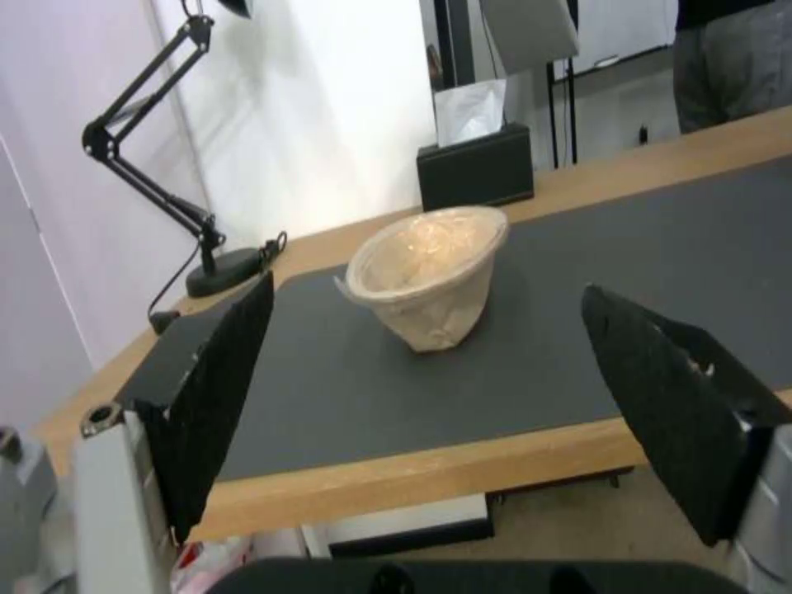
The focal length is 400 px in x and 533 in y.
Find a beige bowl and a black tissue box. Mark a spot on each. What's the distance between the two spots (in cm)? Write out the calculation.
Beige bowl: pixel (430, 291), depth ~ 31.0 cm
Black tissue box: pixel (487, 170), depth ~ 69.0 cm
Gap in the image plane ~ 21.0 cm
Depth gap = 69.0 - 31.0 = 38.0 cm
Total distance = sqrt(gap in the image plane**2 + depth gap**2) = sqrt(21.0**2 + 38.0**2) = 43.4 cm
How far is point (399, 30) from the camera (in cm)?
78.8
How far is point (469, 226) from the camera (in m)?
0.45
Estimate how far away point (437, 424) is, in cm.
30.7
